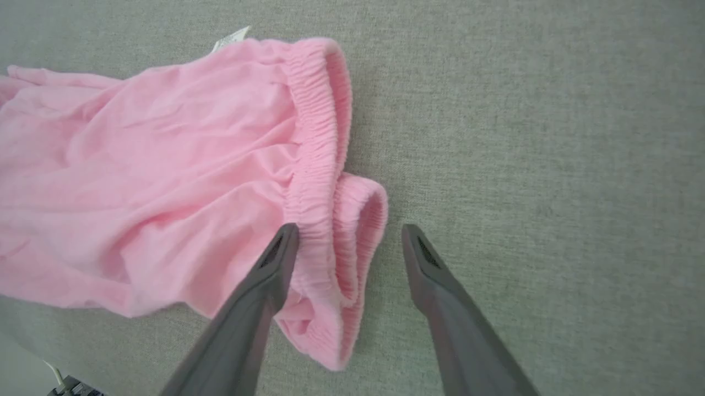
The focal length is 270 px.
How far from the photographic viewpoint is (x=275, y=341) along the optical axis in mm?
138

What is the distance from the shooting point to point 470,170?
129mm

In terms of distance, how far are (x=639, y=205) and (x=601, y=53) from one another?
0.077 metres

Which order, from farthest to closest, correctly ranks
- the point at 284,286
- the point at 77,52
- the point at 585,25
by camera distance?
the point at 77,52, the point at 585,25, the point at 284,286

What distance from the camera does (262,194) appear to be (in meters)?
0.125

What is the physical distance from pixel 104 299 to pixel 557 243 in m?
0.241

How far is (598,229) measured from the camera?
113 millimetres

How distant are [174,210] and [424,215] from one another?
125 millimetres

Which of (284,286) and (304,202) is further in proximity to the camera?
(304,202)

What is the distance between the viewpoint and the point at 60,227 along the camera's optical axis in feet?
0.511

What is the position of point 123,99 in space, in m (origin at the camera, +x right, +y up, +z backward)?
(-0.136, 0.059, -0.158)

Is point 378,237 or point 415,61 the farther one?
point 415,61

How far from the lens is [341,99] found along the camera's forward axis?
0.127m

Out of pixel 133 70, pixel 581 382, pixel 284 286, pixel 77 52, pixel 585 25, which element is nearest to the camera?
pixel 284 286

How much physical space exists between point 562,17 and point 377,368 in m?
0.200

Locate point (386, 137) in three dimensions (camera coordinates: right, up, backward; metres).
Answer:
(0.019, 0.031, -0.140)

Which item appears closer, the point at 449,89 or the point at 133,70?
the point at 449,89

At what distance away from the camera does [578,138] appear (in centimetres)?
12.1

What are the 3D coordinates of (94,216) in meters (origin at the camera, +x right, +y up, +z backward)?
(-0.149, -0.011, -0.153)

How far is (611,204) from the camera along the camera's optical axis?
0.372 ft

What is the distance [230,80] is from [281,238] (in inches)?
3.76

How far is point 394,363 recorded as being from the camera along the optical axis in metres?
0.122

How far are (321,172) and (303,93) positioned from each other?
0.037 m
